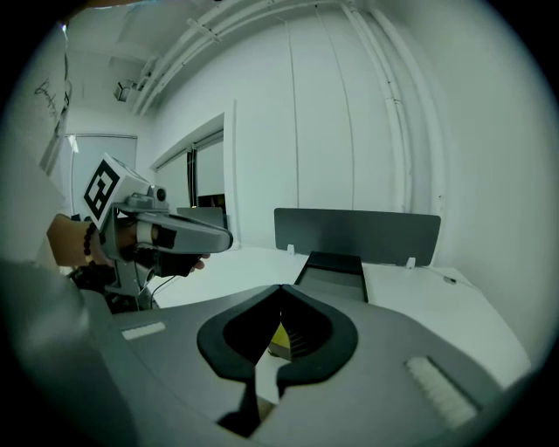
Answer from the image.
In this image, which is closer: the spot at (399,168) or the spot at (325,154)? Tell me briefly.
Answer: The spot at (399,168) is the nearer one.
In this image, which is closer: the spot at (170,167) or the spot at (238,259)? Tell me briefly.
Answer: The spot at (238,259) is the nearer one.
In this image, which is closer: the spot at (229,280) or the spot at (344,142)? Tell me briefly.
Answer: The spot at (229,280) is the nearer one.
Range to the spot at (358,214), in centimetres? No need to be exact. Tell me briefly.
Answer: Looks like 52 cm.
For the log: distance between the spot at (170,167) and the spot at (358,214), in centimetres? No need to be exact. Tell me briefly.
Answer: Estimated: 242 cm.
